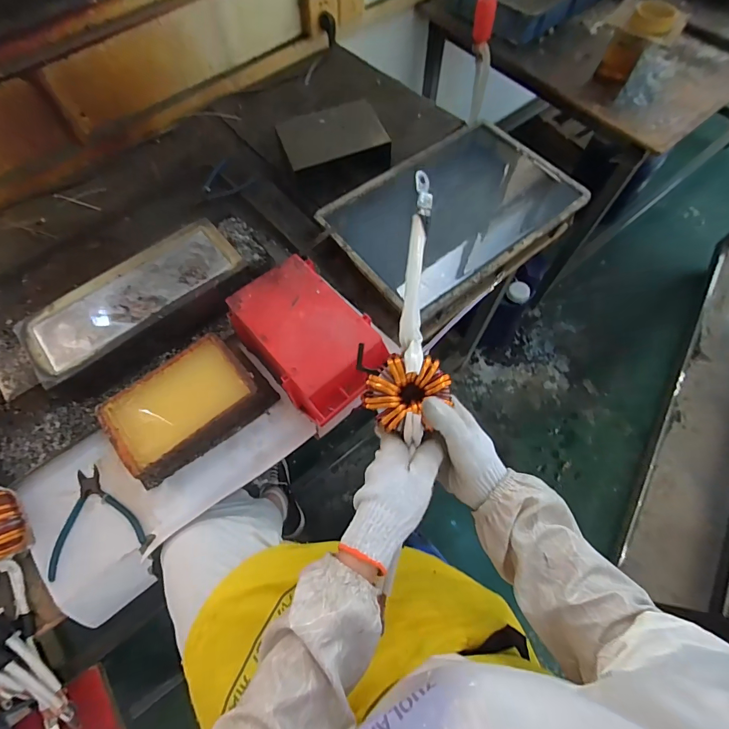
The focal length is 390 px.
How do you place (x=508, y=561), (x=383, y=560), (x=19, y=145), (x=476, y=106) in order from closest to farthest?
(x=383, y=560) → (x=508, y=561) → (x=19, y=145) → (x=476, y=106)

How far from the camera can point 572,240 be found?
1273 mm

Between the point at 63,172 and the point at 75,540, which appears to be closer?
the point at 75,540

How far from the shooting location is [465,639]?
43.0 centimetres

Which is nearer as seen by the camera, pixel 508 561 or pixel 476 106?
pixel 508 561

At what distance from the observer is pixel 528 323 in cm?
162.4

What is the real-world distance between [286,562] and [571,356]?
4.944 feet

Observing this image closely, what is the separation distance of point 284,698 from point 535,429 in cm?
135.2

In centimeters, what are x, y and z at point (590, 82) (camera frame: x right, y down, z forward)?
(62.9, -78.5, 109.1)

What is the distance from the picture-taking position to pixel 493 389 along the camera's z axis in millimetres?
1513

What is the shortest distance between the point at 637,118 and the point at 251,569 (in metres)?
1.287

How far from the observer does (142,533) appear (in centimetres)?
55.0

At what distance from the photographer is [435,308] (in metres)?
0.639

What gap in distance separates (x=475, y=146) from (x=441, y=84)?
748 millimetres

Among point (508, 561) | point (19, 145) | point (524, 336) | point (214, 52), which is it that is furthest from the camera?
point (524, 336)

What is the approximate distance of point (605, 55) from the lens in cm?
105.3

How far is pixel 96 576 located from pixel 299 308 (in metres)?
0.473

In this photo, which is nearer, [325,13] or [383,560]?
[383,560]

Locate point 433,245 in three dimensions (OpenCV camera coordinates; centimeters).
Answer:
(12.2, -21.3, 69.8)

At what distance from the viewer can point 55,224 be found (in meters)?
0.822

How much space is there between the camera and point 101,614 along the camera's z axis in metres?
0.545

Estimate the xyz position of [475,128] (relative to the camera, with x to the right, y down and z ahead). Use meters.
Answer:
(0.239, -0.507, 0.843)

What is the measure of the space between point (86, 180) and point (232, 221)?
46.1cm
